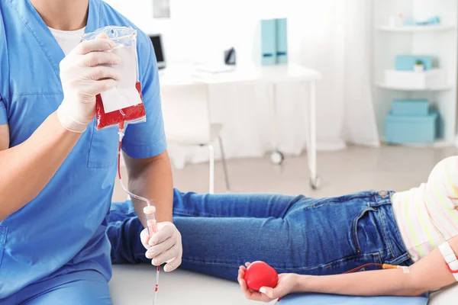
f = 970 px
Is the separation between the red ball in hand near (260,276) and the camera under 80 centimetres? No
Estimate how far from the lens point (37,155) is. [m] 1.745 metres
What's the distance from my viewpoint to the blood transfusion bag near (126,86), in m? 1.750 metres
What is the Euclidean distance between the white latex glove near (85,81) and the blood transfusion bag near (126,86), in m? 0.082 metres
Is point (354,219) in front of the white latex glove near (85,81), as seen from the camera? No
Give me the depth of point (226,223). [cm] 218.4 centimetres
